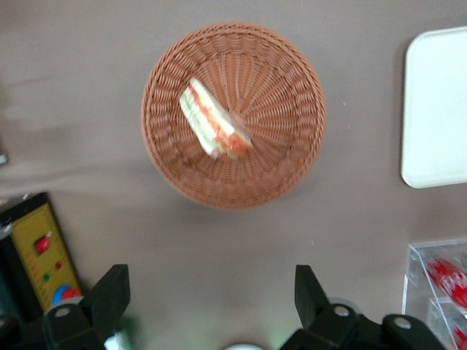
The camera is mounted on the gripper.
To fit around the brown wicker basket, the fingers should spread 28.8 centimeters.
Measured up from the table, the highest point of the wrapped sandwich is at 7.2 centimeters.
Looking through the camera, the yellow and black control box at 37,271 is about 48.2 centimeters away.
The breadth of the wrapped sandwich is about 6.2 centimeters.
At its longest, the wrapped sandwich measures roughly 14.3 centimeters.
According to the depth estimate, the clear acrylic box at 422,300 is 60.7 centimeters from the camera.
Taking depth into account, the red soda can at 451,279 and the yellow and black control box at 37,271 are 70.9 centimeters apart.
